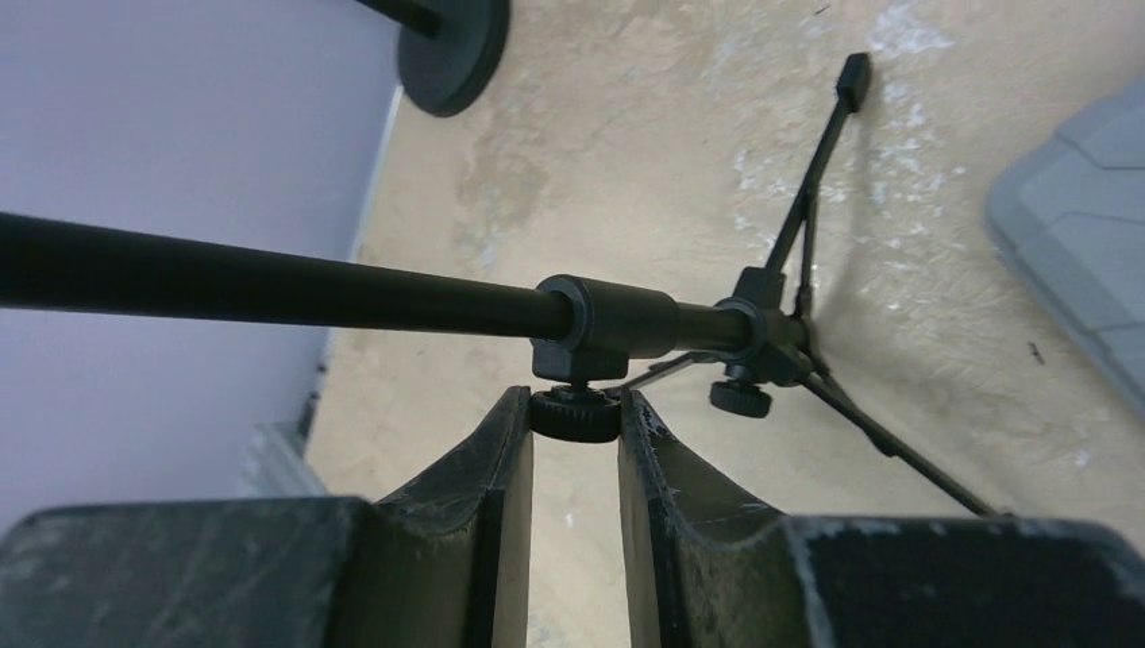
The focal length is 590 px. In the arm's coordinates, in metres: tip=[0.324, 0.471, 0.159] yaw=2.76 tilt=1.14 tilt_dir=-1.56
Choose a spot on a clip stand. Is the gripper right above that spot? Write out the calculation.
Clip stand: pixel (455, 30)
Where the gripper would land: (785, 438)
Error right in the picture ~ -0.187 m
Error up in the picture ~ 0.265 m
Picture right, in the arm's axes = (cos(yaw), sin(yaw)) = (cos(2.76), sin(2.76)) = (-0.928, 0.372)
Picture up, in the arm's axes = (-sin(yaw), cos(yaw)) = (-0.372, -0.928)
Move = error right * picture right + error up * picture up = -0.187 * (-0.928, 0.372) + 0.265 * (-0.372, -0.928) = (0.075, -0.315) m
Target = tip + move = (0.324, 0.471) + (0.075, -0.315) = (0.399, 0.156) m
Length of the move = sqrt(0.075**2 + (-0.315)**2) = 0.324 m
Lined up (within 0.02 m)? 0.324 >= 0.02, so no
